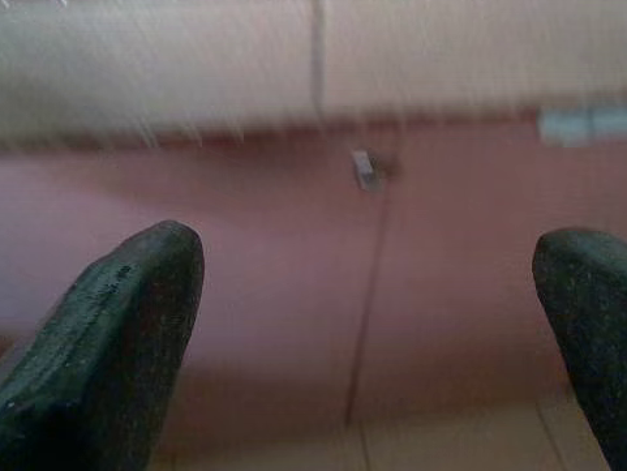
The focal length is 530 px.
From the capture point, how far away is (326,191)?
38.6 cm

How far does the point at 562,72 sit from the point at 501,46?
4.1 cm

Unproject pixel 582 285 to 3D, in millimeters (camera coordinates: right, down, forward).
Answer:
(44, 8, 84)

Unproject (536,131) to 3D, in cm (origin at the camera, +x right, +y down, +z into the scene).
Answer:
(15.8, -7.4, 36.4)

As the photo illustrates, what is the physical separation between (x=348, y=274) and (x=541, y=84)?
10.69 inches

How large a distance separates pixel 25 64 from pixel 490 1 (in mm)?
192

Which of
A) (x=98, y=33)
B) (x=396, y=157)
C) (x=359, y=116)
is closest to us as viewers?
(x=98, y=33)

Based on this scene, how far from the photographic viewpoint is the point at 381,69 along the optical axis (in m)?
0.23

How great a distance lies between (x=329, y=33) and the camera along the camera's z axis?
215 mm

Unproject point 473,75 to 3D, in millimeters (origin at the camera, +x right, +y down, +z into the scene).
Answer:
(76, -76, 244)

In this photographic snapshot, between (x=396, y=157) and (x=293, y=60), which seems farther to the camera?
(x=396, y=157)

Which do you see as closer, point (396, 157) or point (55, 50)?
point (55, 50)

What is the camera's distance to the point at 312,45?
0.717ft

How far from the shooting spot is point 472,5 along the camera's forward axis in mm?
214

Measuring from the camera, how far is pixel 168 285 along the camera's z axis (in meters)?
0.08

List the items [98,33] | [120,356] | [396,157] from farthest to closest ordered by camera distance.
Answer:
[396,157] > [98,33] > [120,356]

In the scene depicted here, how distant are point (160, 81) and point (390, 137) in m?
0.17

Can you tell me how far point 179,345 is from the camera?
0.297ft

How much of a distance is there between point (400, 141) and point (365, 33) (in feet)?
0.46

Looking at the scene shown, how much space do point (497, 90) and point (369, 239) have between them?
8.29 inches

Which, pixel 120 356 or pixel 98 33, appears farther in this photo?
pixel 98 33

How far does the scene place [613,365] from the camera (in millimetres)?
75

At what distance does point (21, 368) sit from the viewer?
0.200ft
